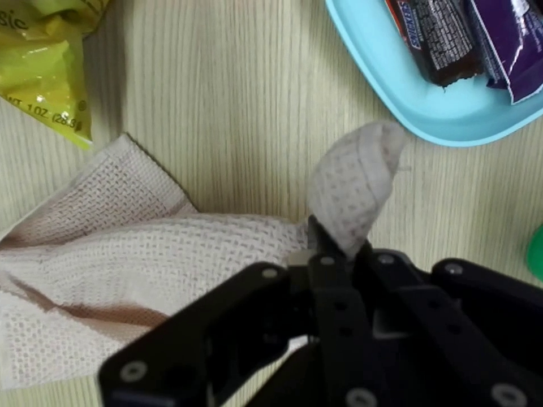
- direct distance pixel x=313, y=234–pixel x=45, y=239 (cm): 23.3
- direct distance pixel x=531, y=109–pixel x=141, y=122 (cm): 26.6
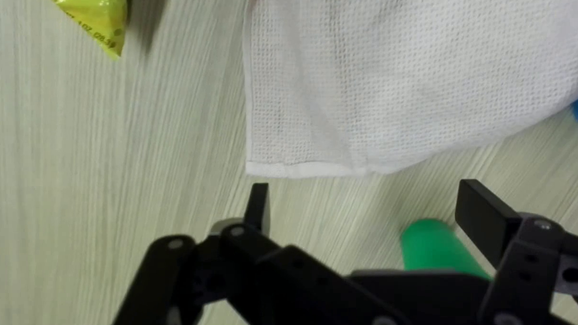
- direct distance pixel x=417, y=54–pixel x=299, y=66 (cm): 10.5
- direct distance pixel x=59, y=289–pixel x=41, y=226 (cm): 10.2
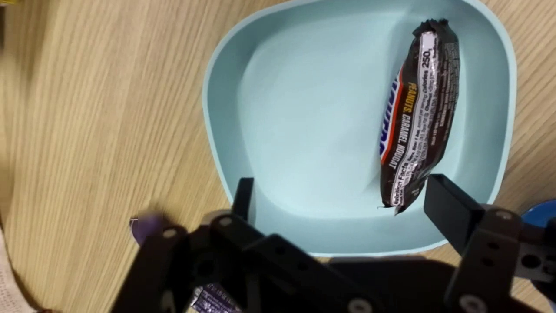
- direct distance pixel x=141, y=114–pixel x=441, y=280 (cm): 24.0
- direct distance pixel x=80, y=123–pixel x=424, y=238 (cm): 29.2
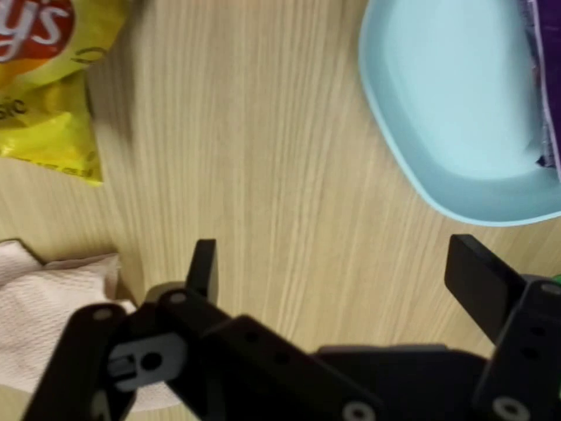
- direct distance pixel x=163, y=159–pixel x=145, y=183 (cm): 2.7
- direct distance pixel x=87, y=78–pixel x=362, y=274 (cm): 24.4
